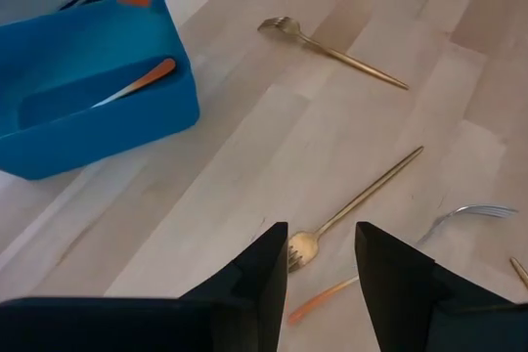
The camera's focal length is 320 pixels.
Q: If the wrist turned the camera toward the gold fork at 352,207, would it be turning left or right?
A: right
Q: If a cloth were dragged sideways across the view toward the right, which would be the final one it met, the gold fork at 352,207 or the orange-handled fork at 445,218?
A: the orange-handled fork
